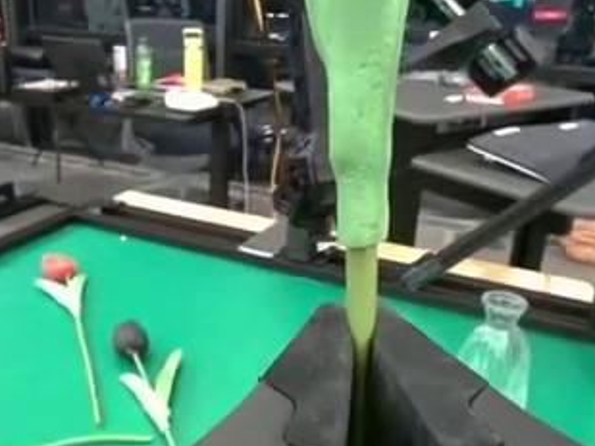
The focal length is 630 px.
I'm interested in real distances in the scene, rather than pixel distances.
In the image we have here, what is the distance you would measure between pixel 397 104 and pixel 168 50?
5.516 feet

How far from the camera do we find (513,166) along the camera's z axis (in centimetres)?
108.0

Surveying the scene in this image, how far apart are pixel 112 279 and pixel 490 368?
0.462 metres

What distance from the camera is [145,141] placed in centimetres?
353.1

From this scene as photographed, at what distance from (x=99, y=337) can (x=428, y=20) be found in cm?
44.1

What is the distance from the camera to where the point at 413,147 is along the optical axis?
1177 mm

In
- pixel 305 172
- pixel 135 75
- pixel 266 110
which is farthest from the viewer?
pixel 266 110

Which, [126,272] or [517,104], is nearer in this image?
[126,272]

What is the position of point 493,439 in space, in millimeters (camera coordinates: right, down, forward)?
(19, 21, 62)

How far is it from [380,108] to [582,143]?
4.087 feet

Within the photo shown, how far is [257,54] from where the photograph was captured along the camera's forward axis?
3809 millimetres

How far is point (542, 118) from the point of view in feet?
4.436

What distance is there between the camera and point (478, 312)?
73.3 cm

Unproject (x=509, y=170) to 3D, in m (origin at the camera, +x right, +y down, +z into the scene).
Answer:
(0.372, -0.093, 1.109)

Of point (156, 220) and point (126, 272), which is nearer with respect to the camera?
point (126, 272)

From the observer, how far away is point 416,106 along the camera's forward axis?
1.230 meters

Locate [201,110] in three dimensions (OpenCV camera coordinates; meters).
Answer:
(-0.350, -0.407, 2.253)

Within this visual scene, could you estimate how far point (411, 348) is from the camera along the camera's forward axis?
0.086m

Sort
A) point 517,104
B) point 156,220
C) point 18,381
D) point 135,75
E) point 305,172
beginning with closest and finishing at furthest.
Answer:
point 18,381
point 305,172
point 156,220
point 517,104
point 135,75

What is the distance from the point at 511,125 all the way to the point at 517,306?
33.47 inches

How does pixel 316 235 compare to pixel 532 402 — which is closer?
pixel 532 402

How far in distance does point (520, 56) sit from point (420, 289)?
14.27 inches

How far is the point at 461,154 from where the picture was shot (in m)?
1.176
